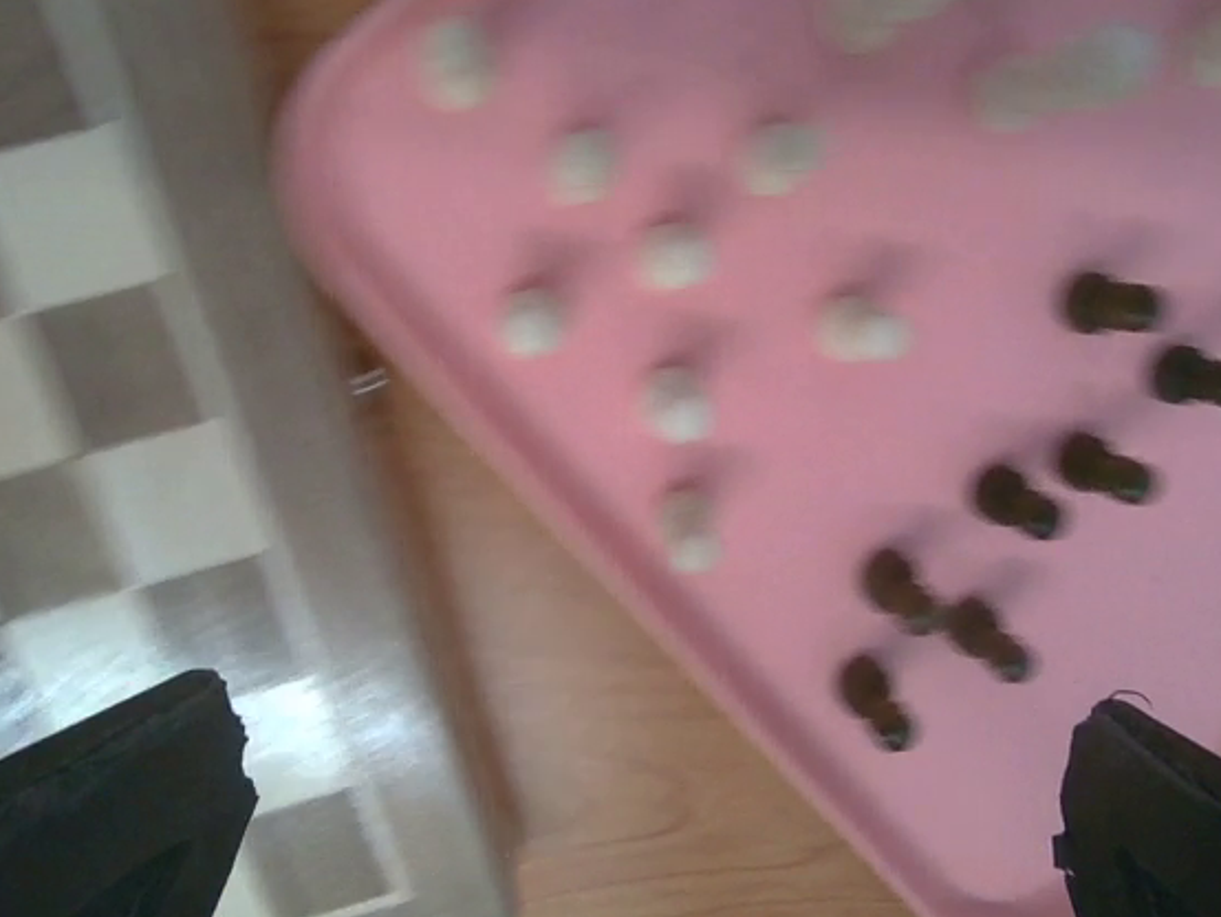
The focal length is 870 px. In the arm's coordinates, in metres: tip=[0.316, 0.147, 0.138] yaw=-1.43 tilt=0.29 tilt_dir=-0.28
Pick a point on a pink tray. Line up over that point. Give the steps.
Pink tray: pixel (653, 20)
Where the gripper would land: (605, 473)
Gap right in the image ≈ 0.012 m
Gap up in the image ≈ 0.107 m
Image right, in the arm's axes = (cos(yaw), sin(yaw)) = (cos(-1.43), sin(-1.43)) = (0.140, -0.990)
Image up, in the arm's axes = (-sin(yaw), cos(yaw)) = (0.990, 0.140)
Move = gap right × image right + gap up × image up = 0.012 × (0.140, -0.990) + 0.107 × (0.990, 0.140) = (0.108, 0.003) m
Goal = tip + move = (0.316, 0.147) + (0.108, 0.003) = (0.424, 0.150) m
Distance to move = √(0.108² + 0.003²) = 0.108 m
Lined up already (within 0.02 m)? 0.108 ≥ 0.02, so no
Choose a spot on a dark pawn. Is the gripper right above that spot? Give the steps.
Dark pawn: pixel (1186, 373)
Where the gripper would land: (605, 473)
Gap right in the image ≈ 0.153 m
Gap up in the image ≈ 0.024 m
Image right, in the arm's axes = (cos(yaw), sin(yaw)) = (cos(-1.43), sin(-1.43)) = (0.140, -0.990)
Image up, in the arm's axes = (-sin(yaw), cos(yaw)) = (0.990, 0.140)
Move = gap right × image right + gap up × image up = 0.153 × (0.140, -0.990) + 0.024 × (0.990, 0.140) = (0.045, -0.148) m
Goal = tip + move = (0.316, 0.147) + (0.045, -0.148) = (0.361, -0.001) m
Distance to move = √(0.045² + (-0.148)²) = 0.155 m
Lined up (within 0.02 m)? 0.155 ≥ 0.02, so no
